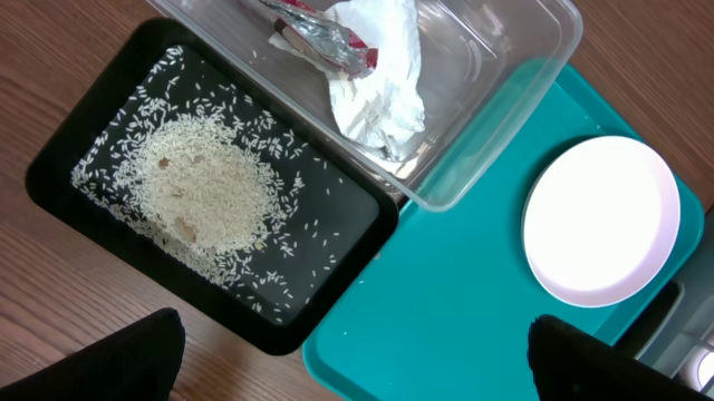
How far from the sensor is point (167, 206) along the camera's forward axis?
33.8cm

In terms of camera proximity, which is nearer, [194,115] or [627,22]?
[194,115]

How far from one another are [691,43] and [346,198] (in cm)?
41.3

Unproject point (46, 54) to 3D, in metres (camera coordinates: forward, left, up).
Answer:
(0.310, 0.270, 0.128)

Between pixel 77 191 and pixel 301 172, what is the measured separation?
0.204 m

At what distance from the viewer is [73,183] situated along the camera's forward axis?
32.6cm

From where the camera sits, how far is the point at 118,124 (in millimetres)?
324

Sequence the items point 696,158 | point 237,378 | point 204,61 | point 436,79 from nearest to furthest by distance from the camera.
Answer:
point 204,61 < point 436,79 < point 237,378 < point 696,158

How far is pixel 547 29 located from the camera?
281 millimetres

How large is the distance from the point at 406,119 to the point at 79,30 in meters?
0.295

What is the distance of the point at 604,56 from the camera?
38.1cm

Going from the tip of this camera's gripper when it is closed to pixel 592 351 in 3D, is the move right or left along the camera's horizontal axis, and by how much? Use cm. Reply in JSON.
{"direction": "right", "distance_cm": 4.8}

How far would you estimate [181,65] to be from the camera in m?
0.324

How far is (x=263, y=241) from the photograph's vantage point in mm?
357

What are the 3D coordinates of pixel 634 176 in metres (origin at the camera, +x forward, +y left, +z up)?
(0.393, -0.302, 0.028)

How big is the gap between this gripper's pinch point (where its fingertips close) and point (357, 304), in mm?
294

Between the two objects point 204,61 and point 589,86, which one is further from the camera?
point 589,86

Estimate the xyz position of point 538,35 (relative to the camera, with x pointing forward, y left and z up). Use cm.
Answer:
(29.3, -14.7, 13.6)

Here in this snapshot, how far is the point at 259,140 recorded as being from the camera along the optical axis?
34.2cm

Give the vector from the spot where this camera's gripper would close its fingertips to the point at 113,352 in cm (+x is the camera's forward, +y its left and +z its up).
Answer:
(-2.6, 4.6, 0.5)

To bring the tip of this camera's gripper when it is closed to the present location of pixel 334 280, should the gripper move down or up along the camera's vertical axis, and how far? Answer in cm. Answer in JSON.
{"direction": "down", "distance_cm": 4.6}

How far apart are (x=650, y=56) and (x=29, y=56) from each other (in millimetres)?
606

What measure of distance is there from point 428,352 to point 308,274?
162 mm

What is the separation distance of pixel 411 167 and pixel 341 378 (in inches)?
9.32

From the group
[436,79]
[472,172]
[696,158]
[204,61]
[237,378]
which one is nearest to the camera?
[472,172]

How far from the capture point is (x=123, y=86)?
1.043 ft

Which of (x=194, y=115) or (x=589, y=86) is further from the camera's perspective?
(x=589, y=86)
